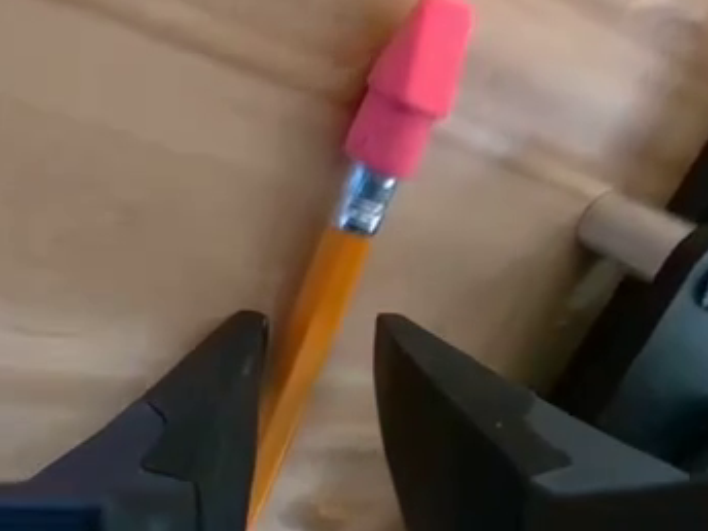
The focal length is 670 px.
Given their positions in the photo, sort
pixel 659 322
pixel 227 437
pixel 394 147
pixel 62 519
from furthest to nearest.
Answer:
pixel 659 322, pixel 394 147, pixel 227 437, pixel 62 519

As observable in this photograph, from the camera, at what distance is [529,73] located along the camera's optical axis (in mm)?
108

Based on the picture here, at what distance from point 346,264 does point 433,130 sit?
25 mm

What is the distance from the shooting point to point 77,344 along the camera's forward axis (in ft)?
0.300

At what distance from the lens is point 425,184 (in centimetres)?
10.9

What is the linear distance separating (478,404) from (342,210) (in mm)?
34

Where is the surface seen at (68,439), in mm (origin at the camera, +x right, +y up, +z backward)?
(-44, -27, -99)

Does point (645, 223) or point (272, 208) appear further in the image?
point (645, 223)

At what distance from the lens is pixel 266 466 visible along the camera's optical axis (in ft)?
0.366

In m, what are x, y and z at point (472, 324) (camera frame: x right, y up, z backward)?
(0.022, -0.011, -0.131)

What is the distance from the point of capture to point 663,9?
0.378 feet

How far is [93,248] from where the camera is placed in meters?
0.085

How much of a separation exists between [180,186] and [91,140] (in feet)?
0.045

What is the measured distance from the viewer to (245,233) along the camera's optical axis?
0.096m

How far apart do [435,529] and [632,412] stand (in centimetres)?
5.9

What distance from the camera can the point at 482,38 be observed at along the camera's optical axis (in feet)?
0.328

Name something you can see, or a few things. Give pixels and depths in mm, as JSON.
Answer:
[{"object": "orange pencil", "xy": [322, 276], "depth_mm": 101}]
